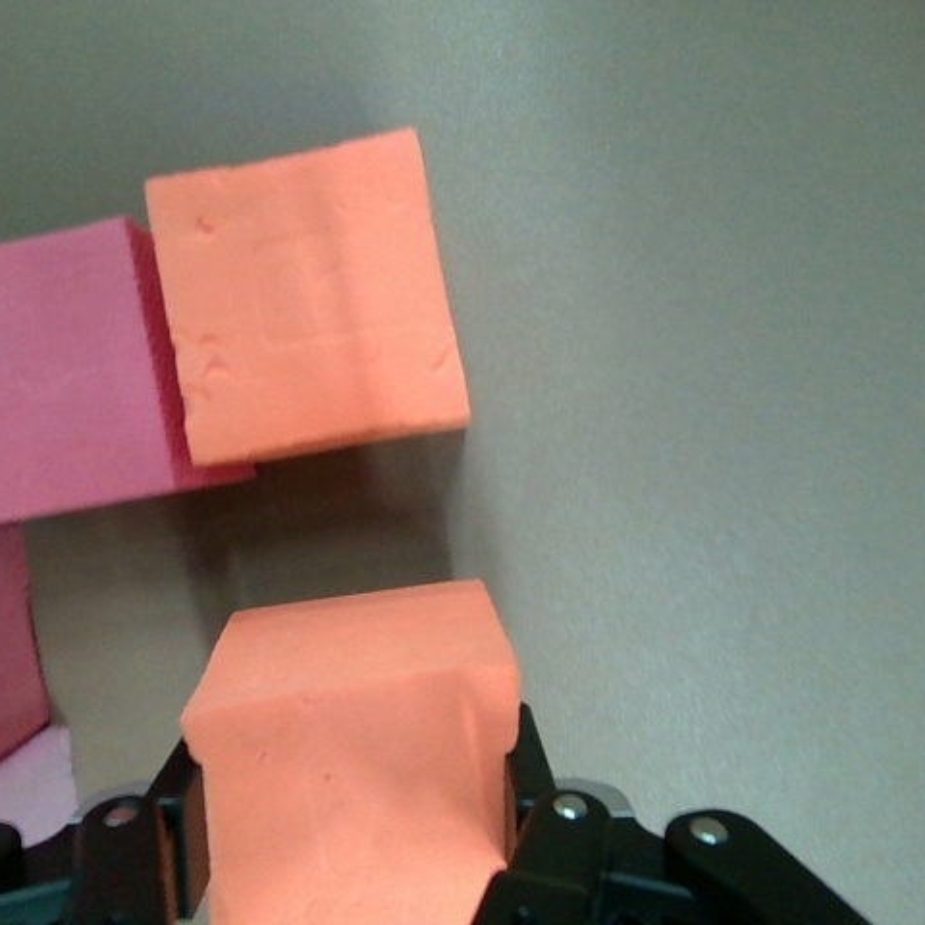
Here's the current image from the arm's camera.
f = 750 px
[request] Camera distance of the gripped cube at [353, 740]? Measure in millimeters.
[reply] Roughly 130 mm from the viewpoint.
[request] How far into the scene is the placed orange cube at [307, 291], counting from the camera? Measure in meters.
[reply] About 0.152 m.
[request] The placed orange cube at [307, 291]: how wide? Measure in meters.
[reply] roughly 0.057 m
